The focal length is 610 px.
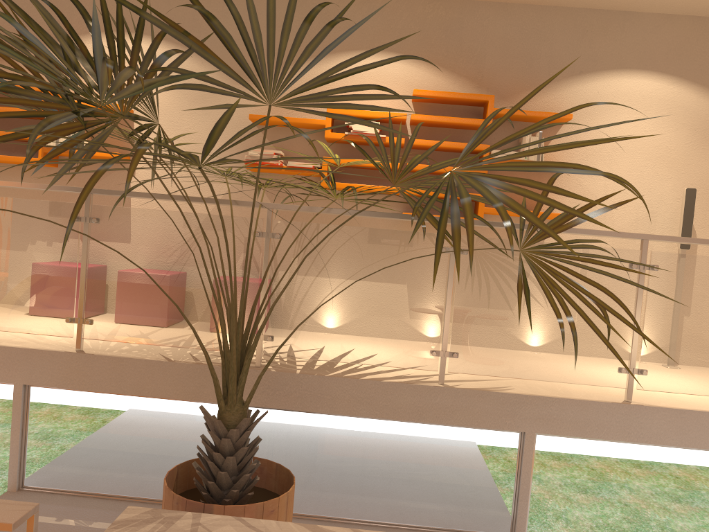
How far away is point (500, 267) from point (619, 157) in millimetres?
1989

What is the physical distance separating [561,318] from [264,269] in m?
1.63

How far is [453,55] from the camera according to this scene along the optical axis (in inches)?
182

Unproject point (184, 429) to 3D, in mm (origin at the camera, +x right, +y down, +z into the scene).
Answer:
(-933, 899, 3371)

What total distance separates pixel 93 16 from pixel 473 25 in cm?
355

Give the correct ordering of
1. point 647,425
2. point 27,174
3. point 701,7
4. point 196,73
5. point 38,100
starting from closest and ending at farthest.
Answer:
point 196,73 → point 38,100 → point 647,425 → point 701,7 → point 27,174

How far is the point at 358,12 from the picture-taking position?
4642 mm

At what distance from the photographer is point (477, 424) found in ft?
10.7

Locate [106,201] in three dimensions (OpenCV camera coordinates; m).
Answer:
(-1.93, -0.50, 4.78)

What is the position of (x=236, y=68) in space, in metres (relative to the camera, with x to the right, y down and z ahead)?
(-0.90, -1.51, 4.70)

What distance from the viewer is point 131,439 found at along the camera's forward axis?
3.39m

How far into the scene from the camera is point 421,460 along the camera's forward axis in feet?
10.9

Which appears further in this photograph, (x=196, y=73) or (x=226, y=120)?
(x=196, y=73)

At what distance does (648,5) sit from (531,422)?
3189 mm

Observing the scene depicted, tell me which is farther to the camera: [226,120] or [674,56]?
[674,56]

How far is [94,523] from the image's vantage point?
3.11 m

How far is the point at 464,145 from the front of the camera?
444 cm

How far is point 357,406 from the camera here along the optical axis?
10.8 feet

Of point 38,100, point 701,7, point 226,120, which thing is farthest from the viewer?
point 701,7

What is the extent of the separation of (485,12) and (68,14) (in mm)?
3188

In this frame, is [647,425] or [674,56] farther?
[674,56]

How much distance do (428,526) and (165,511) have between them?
158 cm

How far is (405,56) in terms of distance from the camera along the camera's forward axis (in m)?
2.16
